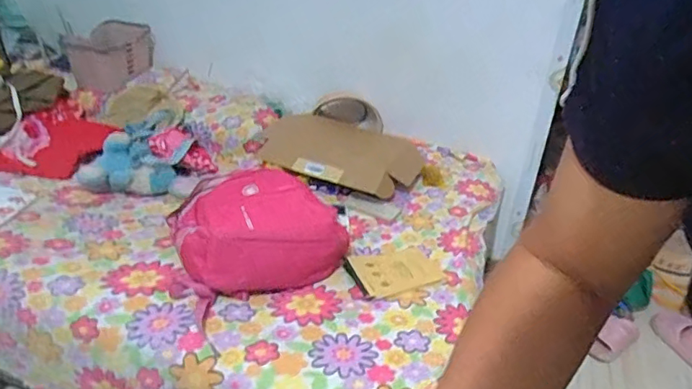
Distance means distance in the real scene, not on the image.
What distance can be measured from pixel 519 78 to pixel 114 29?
55.44 inches

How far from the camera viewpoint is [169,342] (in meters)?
0.967

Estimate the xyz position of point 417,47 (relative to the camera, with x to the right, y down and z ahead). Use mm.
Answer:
(234, -483, 1720)

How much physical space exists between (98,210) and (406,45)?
1065 mm

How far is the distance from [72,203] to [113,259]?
1.126 feet

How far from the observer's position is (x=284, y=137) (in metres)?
1.669

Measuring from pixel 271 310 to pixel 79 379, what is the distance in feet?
1.355

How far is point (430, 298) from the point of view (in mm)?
1132

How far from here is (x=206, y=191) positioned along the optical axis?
1354mm

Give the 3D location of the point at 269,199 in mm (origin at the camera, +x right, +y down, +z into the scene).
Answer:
(-194, 14, 1319)

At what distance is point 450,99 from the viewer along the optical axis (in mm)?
1736

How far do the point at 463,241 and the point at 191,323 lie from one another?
69.4 cm

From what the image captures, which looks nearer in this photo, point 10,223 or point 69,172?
point 10,223

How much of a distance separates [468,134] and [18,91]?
146.2 centimetres

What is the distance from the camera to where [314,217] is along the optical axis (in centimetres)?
118.0

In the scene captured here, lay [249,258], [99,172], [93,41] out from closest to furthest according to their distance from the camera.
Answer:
[249,258] < [99,172] < [93,41]

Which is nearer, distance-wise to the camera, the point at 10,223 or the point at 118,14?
the point at 10,223

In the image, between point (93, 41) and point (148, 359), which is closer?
point (148, 359)

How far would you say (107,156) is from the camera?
56.36 inches

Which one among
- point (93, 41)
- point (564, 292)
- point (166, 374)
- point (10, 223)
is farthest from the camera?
point (93, 41)

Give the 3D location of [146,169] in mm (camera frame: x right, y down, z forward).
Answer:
(-541, -67, 1418)

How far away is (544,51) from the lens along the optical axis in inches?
61.90

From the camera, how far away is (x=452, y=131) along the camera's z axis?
1.754m
